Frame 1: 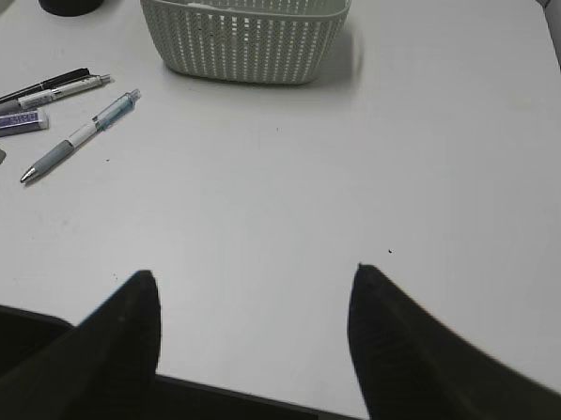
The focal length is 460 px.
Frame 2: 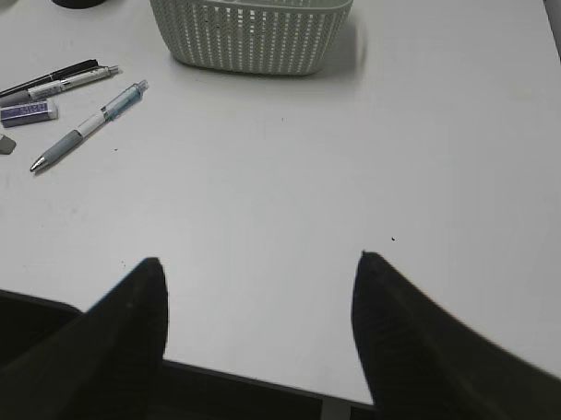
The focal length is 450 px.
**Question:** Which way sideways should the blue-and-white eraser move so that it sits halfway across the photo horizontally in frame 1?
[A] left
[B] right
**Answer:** B

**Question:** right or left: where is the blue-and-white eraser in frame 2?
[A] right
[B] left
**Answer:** B

